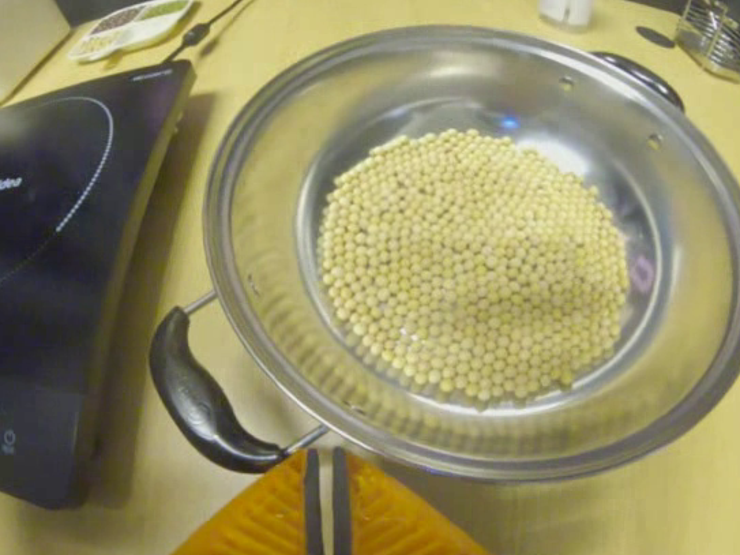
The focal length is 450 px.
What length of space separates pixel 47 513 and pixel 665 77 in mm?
688

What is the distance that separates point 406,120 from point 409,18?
24.8 centimetres

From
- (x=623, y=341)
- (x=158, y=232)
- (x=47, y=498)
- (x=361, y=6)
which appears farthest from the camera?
(x=361, y=6)

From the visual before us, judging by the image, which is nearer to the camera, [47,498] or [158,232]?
[47,498]

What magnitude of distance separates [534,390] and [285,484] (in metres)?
0.141

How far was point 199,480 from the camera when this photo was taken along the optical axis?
0.628 ft

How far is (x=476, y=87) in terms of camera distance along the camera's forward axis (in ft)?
0.871

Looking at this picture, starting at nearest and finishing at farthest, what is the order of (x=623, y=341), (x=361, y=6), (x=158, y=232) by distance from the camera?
(x=623, y=341) < (x=158, y=232) < (x=361, y=6)

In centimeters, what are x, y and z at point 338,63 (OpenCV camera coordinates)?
(-1.5, -14.4, 23.3)

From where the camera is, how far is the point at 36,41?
0.397m

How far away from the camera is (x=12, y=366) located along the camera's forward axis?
0.169m

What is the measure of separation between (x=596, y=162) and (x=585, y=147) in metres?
0.014

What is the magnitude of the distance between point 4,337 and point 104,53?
419 millimetres

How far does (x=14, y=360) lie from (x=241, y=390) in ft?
0.421

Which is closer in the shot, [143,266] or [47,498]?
[47,498]

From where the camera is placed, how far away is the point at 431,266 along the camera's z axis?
243 mm

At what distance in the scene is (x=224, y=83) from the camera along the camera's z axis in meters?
0.360

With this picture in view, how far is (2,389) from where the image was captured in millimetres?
162

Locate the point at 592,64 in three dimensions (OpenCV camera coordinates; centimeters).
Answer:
(14.6, -15.2, 22.5)

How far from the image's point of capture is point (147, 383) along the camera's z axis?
21.8 centimetres

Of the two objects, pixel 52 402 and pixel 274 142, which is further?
pixel 274 142

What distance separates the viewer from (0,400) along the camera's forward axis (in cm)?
15.9

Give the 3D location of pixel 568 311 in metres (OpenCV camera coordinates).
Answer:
(0.112, 0.021, 0.228)
